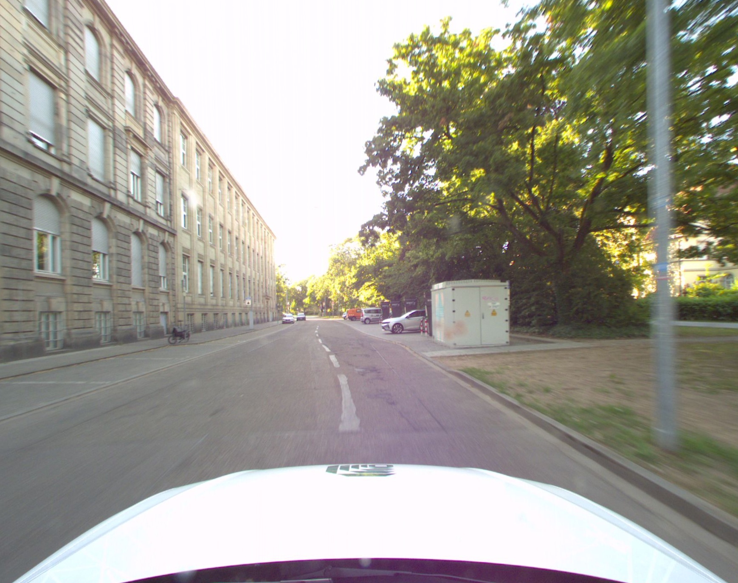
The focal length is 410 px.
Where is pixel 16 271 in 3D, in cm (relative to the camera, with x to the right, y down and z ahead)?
(-1155, -62, 1309)

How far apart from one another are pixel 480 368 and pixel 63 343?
1562 centimetres

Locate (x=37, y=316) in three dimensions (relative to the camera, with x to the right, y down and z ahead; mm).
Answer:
(-11778, 898, 14143)

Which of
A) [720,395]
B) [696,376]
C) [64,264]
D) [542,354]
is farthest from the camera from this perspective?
[64,264]

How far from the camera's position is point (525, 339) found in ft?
57.2

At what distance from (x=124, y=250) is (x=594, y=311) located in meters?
21.6

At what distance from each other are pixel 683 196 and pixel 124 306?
2597 centimetres

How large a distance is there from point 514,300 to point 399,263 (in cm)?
2758

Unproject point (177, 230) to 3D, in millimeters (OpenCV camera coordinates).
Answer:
(-12910, -4028, 27409)

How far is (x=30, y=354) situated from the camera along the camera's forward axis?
13.3 metres

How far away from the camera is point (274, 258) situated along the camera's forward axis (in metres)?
76.2

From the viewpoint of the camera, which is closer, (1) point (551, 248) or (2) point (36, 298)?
(2) point (36, 298)

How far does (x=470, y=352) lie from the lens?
13.4 m

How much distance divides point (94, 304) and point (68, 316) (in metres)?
1.94

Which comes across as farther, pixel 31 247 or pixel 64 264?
pixel 64 264

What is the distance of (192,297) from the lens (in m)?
30.1

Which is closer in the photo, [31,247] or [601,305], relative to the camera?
[31,247]

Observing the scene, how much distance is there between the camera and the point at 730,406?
5307mm

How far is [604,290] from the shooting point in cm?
1659

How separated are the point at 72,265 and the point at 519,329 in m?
19.9

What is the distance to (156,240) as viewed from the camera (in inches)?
954

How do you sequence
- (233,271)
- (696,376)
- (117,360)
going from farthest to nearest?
(233,271) > (117,360) > (696,376)

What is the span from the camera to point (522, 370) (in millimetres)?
9022
